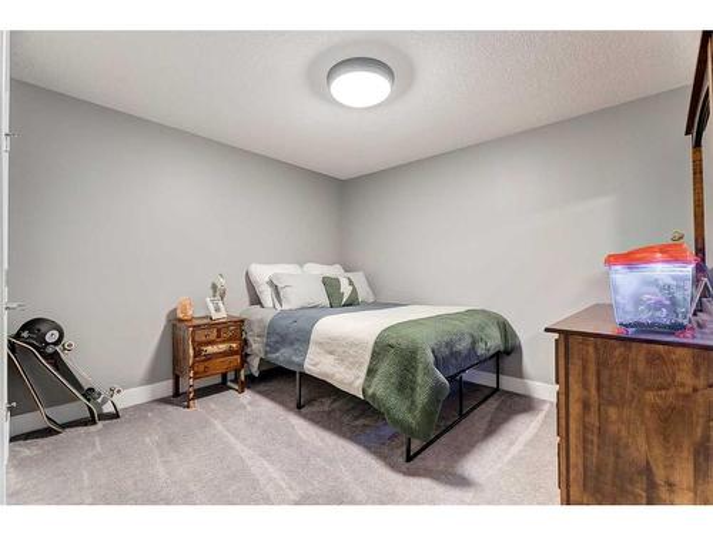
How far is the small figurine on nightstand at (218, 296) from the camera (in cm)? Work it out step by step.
Endpoints: (218, 274), (218, 319)
True size ≈ 39.3 cm
Size in the image = 319 - 274 = 45 px
Focal length ≈ 320 px
Distance from the camera = focal length * true size / size in the image = 320 * 39.3 / 45 = 279.5 cm
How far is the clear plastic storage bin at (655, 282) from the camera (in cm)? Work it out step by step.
Endpoints: (604, 265), (696, 265)
True size ≈ 27.6 cm
Size in the image = 696 - 604 = 92 px
Distance from the camera = focal length * true size / size in the image = 320 * 27.6 / 92 = 96.0 cm
